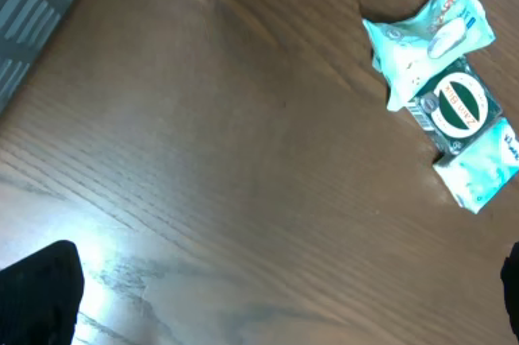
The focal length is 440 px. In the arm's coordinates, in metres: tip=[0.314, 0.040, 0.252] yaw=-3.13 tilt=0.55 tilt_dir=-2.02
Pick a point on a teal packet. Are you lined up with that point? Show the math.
Teal packet: pixel (418, 43)
Where the gripper would land: (200, 164)
Gap right in the image ≈ 0.167 m
Gap up in the image ≈ 0.098 m
Image right, in the arm's axes = (cos(yaw), sin(yaw)) = (cos(-3.13), sin(-3.13)) = (-1.000, -0.012)
Image up, in the arm's axes = (-sin(yaw), cos(yaw)) = (0.012, -1.000)
Move = gap right × image right + gap up × image up = 0.167 × (-1.000, -0.012) + 0.098 × (0.012, -1.000) = (-0.166, -0.100) m
Target = tip + move = (0.314, 0.040) + (-0.166, -0.100) = (0.148, -0.060) m
Distance to move = √((-0.166)² + (-0.100)²) = 0.194 m
Lined up (within 0.02 m)? 0.194 ≥ 0.02, so no
